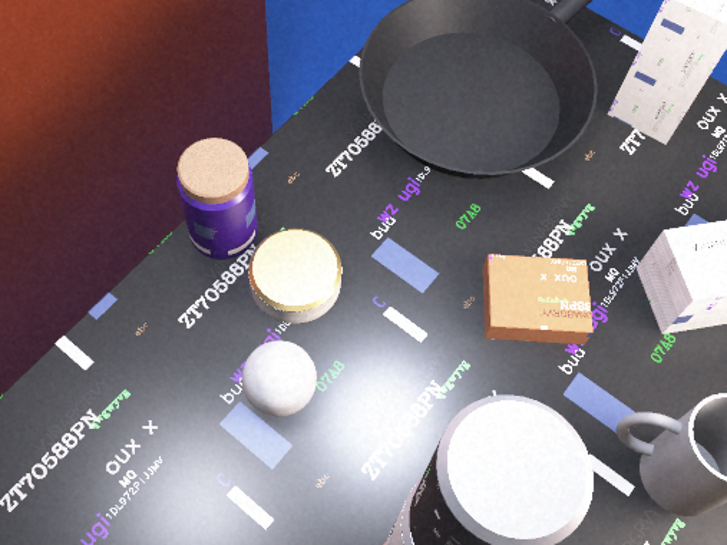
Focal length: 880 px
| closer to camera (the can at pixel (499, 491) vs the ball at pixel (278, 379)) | the can |
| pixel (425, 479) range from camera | 42.0 centimeters |
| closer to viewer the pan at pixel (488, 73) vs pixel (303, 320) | pixel (303, 320) |
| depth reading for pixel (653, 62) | 84.7 centimeters |
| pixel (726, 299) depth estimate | 77.3 centimeters |
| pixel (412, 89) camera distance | 93.2 centimeters |
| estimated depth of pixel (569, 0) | 94.0 centimeters |
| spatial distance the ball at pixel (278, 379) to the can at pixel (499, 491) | 36.9 centimeters |
